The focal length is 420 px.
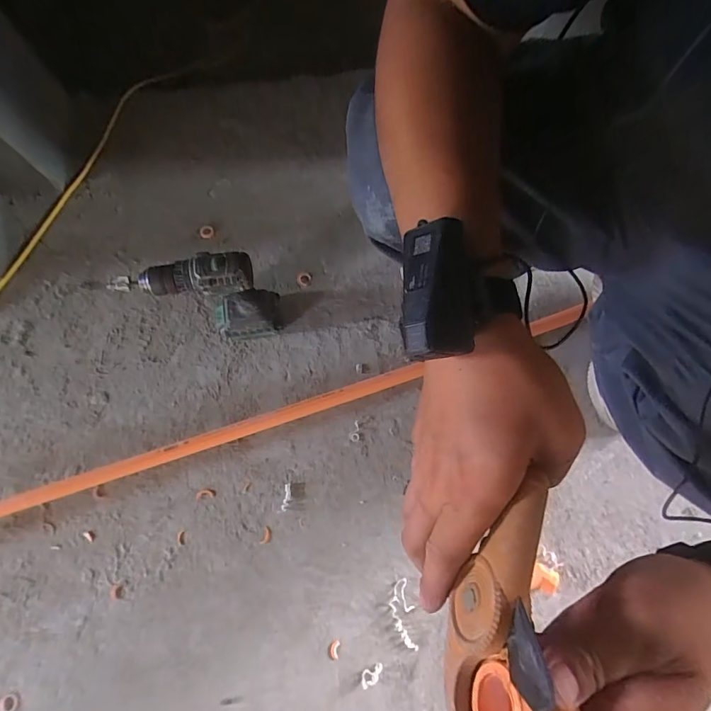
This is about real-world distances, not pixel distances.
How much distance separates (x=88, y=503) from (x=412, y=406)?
0.575m

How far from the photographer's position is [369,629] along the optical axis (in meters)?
0.659

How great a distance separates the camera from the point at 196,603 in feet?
2.196

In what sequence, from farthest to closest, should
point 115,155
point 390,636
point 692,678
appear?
point 115,155 → point 390,636 → point 692,678

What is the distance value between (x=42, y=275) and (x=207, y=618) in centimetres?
68.5

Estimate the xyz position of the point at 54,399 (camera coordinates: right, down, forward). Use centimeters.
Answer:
(-53.8, 7.8, 75.2)

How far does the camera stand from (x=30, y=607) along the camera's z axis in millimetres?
671

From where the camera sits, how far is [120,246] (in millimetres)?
833

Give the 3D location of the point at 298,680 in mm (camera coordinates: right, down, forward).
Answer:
(-87, 498, 644)

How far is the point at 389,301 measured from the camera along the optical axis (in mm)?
797

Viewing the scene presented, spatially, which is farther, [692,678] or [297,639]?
[297,639]

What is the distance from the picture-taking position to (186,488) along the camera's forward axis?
2.340 feet

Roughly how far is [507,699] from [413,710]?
22.58 inches

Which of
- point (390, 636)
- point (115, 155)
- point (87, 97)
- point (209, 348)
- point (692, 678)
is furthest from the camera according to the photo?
point (87, 97)

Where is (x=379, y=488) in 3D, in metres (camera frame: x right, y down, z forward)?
(0.041, 0.224, 0.711)

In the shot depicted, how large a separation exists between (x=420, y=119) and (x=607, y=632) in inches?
11.88

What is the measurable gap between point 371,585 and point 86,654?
45.5cm

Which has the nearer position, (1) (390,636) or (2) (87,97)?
(1) (390,636)

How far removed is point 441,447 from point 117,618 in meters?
0.700

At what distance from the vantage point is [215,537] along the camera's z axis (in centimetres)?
69.4

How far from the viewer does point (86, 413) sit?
2.437 ft

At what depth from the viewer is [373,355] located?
0.766 meters

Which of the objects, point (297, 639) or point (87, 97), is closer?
point (297, 639)
